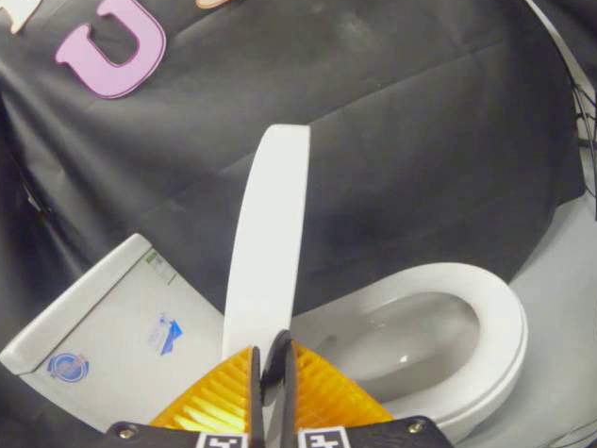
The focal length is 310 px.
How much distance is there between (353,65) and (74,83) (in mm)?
743

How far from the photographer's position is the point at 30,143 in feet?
1.97

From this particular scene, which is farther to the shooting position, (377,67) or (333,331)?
(377,67)

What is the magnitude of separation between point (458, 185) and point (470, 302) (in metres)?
0.40

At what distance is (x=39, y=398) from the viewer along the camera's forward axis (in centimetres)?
34.8

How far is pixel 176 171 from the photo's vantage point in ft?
2.37

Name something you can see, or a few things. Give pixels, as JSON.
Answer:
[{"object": "white plastic toilet lid", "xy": [269, 239]}]

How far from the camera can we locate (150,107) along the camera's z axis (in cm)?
65.0

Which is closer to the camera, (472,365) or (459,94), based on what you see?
(472,365)

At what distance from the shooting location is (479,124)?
1.973 feet

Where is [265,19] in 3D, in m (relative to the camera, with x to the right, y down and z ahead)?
(-0.059, -0.523, 0.542)

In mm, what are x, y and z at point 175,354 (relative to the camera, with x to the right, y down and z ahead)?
(-186, 232, 413)

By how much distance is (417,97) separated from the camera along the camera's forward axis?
0.60 m

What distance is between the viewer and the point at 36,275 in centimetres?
49.4

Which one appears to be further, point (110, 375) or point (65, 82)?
point (65, 82)

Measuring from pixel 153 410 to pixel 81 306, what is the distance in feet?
0.62

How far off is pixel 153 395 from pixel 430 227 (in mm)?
713

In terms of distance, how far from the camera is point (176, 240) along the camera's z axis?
2.679 feet
